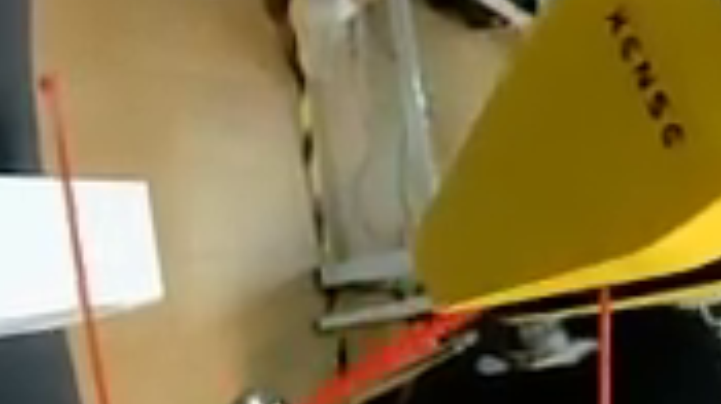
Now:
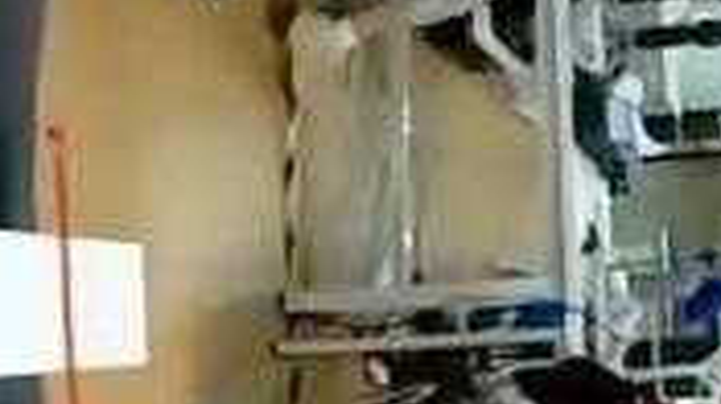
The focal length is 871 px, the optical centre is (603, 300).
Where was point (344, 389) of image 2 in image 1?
[391, 354]
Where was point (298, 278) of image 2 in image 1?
[332, 252]
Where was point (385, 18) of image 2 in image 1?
out of view
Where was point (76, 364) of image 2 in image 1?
[91, 303]
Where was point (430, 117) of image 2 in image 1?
[442, 77]
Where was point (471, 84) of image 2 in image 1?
[479, 41]
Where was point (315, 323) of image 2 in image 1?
[355, 294]
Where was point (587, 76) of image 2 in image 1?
hidden
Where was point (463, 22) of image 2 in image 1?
out of view
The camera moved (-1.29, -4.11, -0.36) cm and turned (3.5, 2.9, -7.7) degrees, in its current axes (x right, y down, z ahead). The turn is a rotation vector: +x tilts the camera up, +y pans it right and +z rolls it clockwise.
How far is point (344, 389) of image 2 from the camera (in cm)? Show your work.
Same point in image 1: (391, 354)
Lens distortion: too large to triangulate
Depth ~ 232.1 cm
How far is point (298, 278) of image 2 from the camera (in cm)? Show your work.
Same point in image 1: (332, 252)
Lens distortion: too large to triangulate
Depth ~ 212.0 cm
